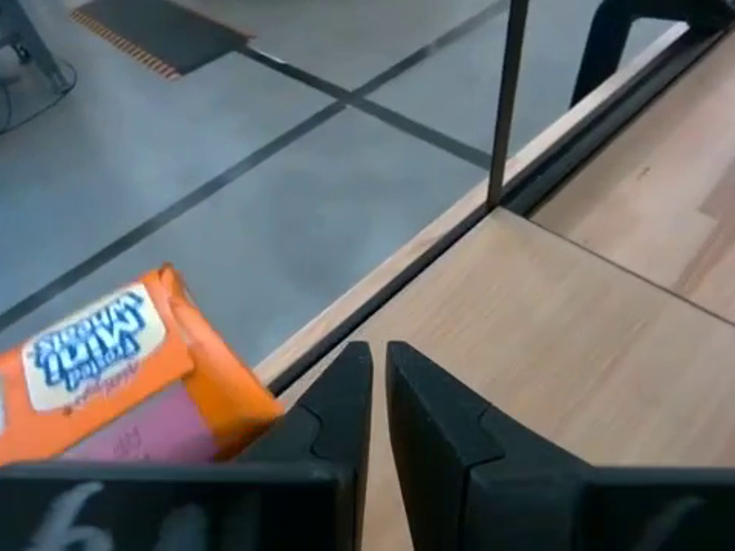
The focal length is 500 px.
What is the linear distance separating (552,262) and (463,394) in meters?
0.174

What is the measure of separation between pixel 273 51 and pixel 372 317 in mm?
2562

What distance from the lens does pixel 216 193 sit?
1752 mm

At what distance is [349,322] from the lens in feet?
0.781

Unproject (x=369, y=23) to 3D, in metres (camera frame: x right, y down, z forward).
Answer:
(0.007, -1.293, 2.552)

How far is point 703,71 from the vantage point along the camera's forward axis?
0.403 m

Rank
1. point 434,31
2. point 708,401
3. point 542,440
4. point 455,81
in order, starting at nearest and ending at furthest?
point 542,440 → point 708,401 → point 455,81 → point 434,31

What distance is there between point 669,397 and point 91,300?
160.9 cm

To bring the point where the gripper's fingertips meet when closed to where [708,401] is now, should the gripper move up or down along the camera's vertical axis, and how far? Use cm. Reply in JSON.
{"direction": "down", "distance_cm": 2.6}

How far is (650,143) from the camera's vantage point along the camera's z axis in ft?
1.165

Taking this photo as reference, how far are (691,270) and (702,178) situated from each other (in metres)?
0.082

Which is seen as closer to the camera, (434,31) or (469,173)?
(469,173)

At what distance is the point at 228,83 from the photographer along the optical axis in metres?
2.270

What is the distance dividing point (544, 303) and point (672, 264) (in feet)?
0.378

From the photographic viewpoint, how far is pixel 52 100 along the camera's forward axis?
2.271 meters

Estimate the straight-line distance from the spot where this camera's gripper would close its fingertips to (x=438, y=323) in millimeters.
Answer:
114

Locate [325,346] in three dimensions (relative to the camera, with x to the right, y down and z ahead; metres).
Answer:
(-0.020, 0.033, 0.228)

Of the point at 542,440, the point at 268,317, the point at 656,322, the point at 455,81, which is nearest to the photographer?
the point at 542,440

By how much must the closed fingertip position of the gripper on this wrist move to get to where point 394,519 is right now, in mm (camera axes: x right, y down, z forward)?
(6, 63, 59)

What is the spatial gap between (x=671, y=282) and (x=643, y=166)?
3.94 inches

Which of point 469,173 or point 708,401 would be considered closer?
point 708,401

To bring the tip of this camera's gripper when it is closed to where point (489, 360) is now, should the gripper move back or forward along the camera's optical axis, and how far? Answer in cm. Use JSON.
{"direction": "forward", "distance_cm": 9.7}

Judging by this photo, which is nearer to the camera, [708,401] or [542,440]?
[542,440]

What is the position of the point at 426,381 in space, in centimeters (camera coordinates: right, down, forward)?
(1.0, 1.8, 8.4)

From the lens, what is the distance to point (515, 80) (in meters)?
0.207

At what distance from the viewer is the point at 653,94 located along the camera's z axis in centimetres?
38.0

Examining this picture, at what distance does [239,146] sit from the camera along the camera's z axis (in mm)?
1931
